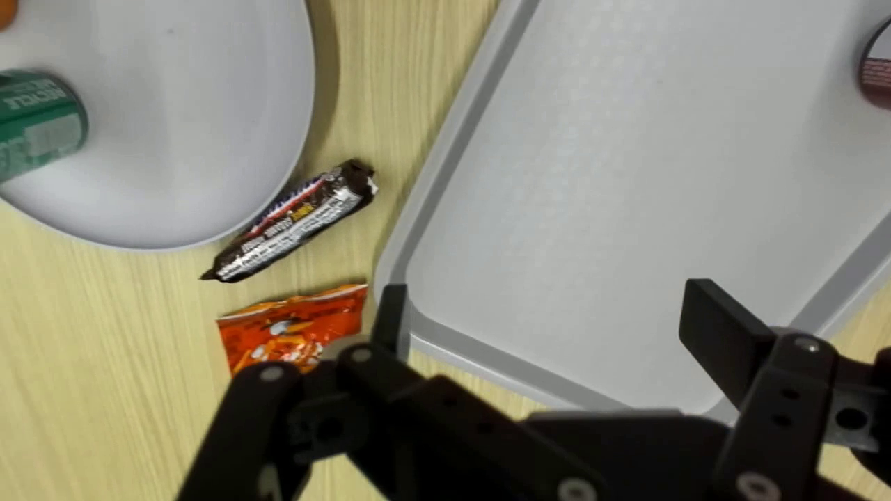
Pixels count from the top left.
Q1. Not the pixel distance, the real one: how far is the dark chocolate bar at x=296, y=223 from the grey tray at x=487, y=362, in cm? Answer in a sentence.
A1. The real-world distance between the dark chocolate bar at x=296, y=223 and the grey tray at x=487, y=362 is approximately 17.2 cm.

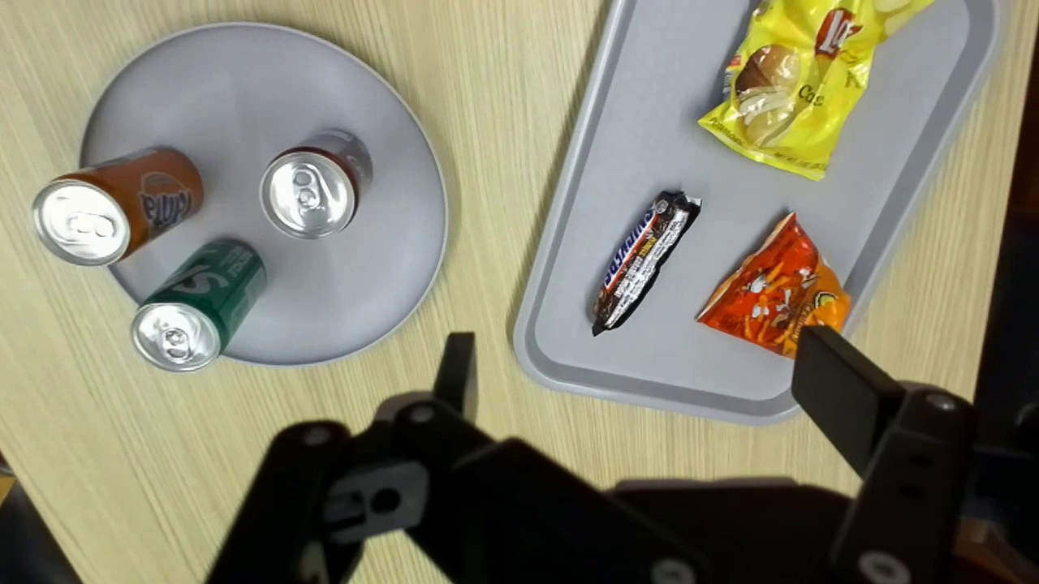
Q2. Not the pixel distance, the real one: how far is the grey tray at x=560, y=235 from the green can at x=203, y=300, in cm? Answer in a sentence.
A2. The real-world distance between the grey tray at x=560, y=235 and the green can at x=203, y=300 is approximately 26.3 cm.

